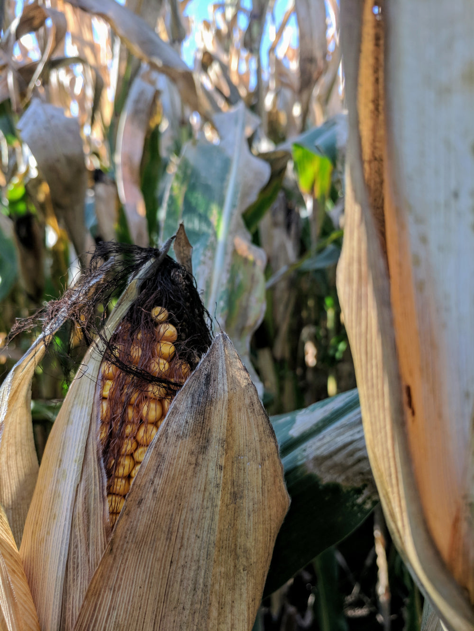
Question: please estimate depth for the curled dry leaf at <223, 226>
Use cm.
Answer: 37 centimeters

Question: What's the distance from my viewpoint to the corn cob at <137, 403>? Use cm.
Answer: 24 centimeters

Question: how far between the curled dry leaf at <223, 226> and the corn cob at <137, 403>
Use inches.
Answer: 7 inches

